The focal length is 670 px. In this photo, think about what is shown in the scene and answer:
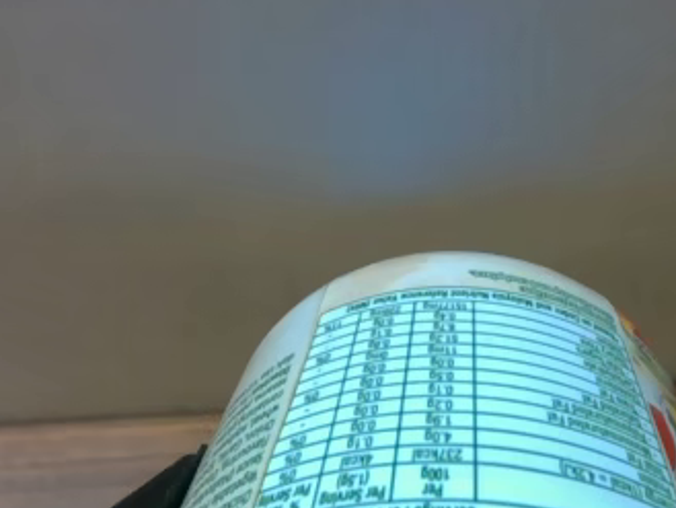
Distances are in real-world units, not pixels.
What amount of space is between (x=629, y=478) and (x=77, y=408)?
28.9 cm

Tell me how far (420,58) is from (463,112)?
0.068 ft

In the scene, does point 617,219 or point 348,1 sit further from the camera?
point 617,219

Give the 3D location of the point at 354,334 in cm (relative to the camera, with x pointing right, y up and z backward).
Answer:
(0.2, -1.0, -8.5)

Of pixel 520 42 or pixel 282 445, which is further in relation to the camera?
pixel 520 42

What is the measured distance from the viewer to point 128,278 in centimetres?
24.5

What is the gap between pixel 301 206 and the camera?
0.21 meters

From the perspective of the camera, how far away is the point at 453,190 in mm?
205

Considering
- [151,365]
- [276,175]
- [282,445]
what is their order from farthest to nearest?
[151,365] → [276,175] → [282,445]

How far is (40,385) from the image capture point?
0.984ft

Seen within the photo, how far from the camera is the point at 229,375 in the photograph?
0.29 metres

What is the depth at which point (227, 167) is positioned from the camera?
205mm

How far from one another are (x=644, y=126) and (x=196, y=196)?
0.447 ft

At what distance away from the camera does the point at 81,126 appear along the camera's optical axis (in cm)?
19.8

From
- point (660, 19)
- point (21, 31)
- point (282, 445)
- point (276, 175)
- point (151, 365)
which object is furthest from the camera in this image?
point (151, 365)

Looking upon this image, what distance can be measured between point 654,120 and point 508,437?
0.15 meters

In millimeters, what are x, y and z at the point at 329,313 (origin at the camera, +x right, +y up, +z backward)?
(-1, -8, -93)

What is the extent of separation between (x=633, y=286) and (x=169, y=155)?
16.6cm

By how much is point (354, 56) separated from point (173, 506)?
0.408ft

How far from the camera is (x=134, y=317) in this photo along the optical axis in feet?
0.86

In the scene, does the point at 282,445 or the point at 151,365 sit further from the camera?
the point at 151,365

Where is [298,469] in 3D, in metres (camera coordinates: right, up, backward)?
(-0.004, -0.022, -0.069)

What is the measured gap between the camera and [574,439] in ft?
0.22
